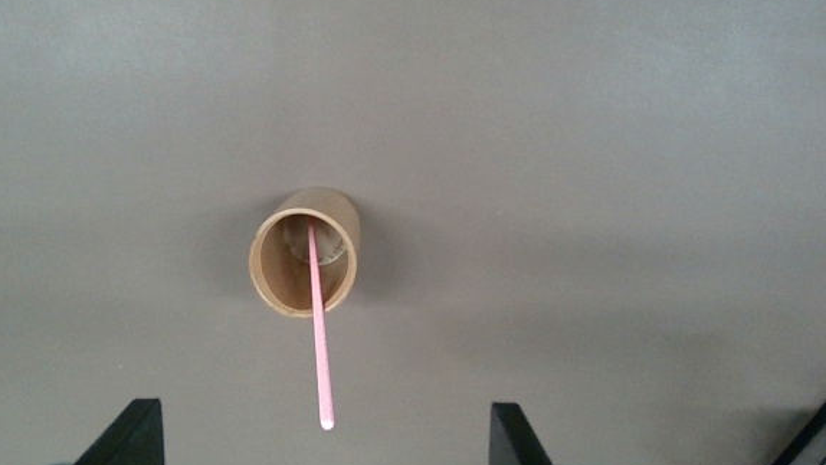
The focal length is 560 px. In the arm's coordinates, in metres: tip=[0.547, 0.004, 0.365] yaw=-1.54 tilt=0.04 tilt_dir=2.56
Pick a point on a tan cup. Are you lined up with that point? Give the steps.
Tan cup: pixel (281, 272)
Where the gripper would land: (362, 217)
Gap right in the picture ≈ -0.066 m
Gap up in the picture ≈ -0.034 m
Picture right, in the arm's axes = (cos(yaw), sin(yaw)) = (cos(-1.54), sin(-1.54)) = (0.031, -1.000)
Picture up, in the arm's axes = (-sin(yaw), cos(yaw)) = (1.000, 0.031)
Move = gap right × picture right + gap up × picture up = -0.066 × (0.031, -1.000) + (-0.034) × (1.000, 0.031) = (-0.036, 0.065) m
Goal = tip + move = (0.547, 0.004) + (-0.036, 0.065) = (0.511, 0.069) m
Distance to move = √((-0.036)² + 0.065²) = 0.074 m
Lined up (within 0.02 m)? 0.074 ≥ 0.02, so no
